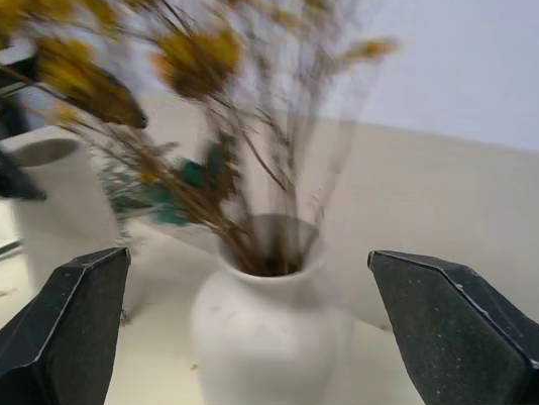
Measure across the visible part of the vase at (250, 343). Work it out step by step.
True size ≈ 8.4 cm
Endpoints: (192, 343), (348, 343)
Size in the image = 348 - 192 = 156 px
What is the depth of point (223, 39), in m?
0.14
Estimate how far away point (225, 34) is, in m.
0.14
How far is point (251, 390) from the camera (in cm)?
19.2
